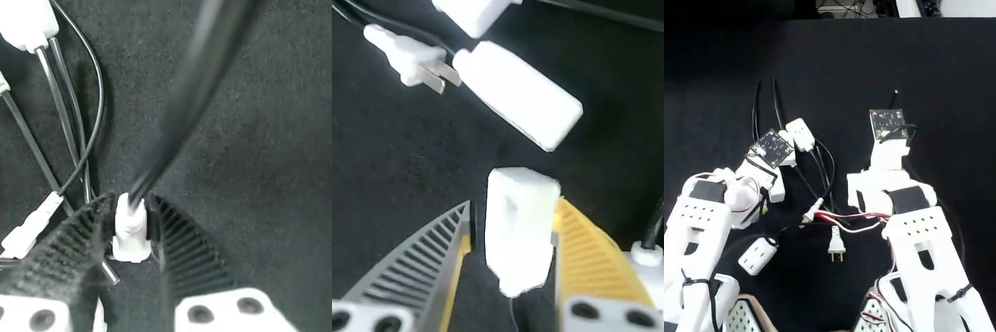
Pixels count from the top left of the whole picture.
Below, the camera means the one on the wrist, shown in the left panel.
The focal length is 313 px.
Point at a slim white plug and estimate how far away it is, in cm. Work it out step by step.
Location: (27, 232)
Endpoints: (3, 258), (63, 198)
Size in pixels = √((63 - 3)² + (258 - 198)²) = 85 px
Actual size ≈ 4.7 cm
Distance = focal length × actual size / size in pixels = 313 × 4.7 / 85 = 17.3 cm
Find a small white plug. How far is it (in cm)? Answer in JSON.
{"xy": [131, 234], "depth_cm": 12.7}
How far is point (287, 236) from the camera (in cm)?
17.2
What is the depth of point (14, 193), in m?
0.190
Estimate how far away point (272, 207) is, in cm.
17.3
